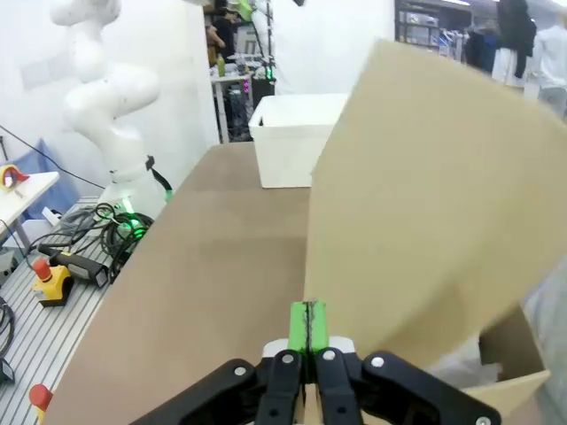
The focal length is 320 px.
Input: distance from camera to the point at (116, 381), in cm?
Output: Approx. 32.7 centimetres.
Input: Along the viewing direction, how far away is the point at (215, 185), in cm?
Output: Approx. 71.7 centimetres.
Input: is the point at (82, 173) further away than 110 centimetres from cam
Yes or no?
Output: Yes.
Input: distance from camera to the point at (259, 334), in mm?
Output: Approx. 386 millimetres.
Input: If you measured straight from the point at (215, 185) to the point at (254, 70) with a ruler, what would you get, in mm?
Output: Approx. 2561 millimetres.
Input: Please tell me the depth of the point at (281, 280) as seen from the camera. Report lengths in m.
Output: Approx. 0.463 metres.
